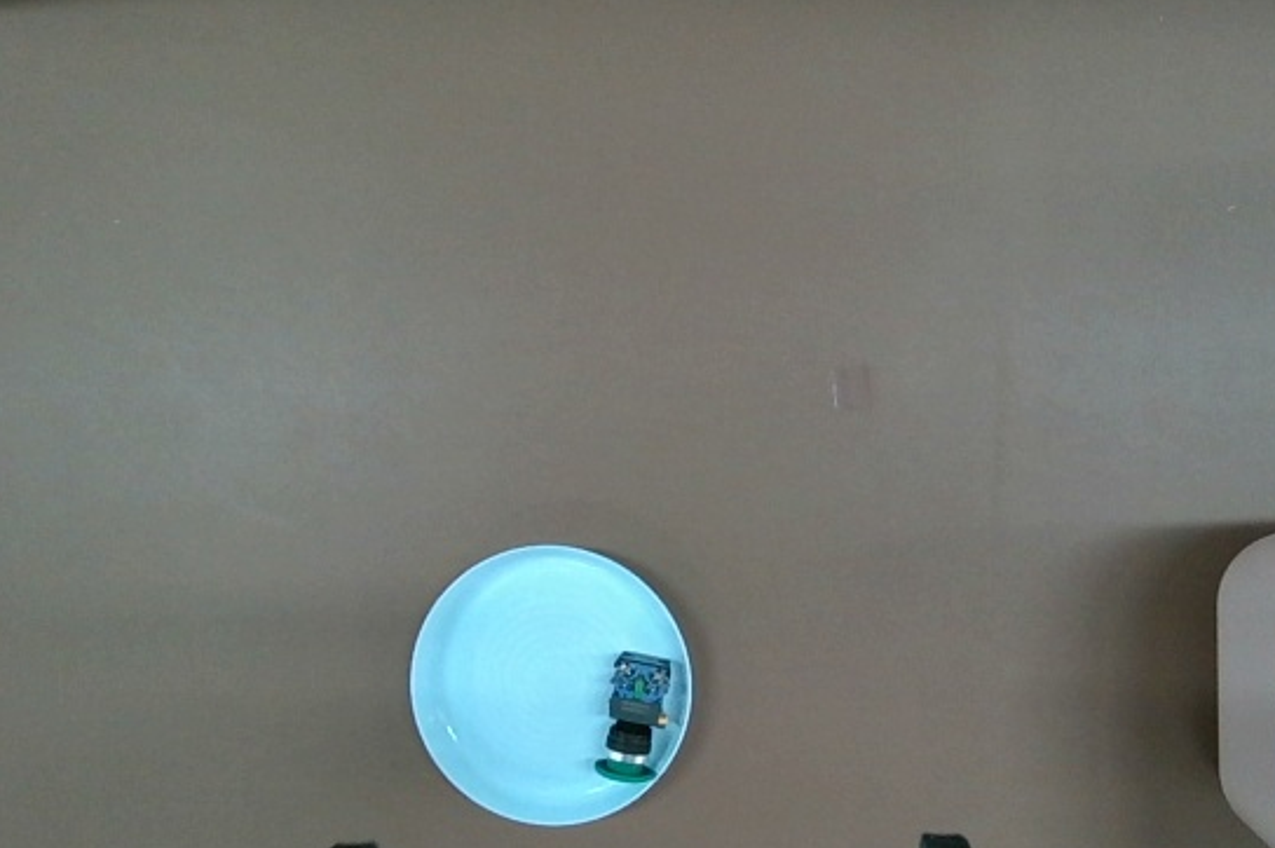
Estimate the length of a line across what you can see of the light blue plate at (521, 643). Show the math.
Real span ≈ 18.3 cm
Edge pixels: (550, 546), (550, 825)
Span in the image = 825 - 546 = 279 px
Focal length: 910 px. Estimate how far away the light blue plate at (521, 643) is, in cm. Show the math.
Distance = focal length × real span / span in the image = 910 × 18.3 / 279 = 59.7 cm
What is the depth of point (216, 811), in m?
0.622
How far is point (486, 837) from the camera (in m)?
0.612
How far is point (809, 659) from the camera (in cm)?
59.5
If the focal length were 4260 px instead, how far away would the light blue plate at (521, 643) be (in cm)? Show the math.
Distance = focal length × real span / span in the image = 4260 × 18.3 / 279 = 279.4 cm
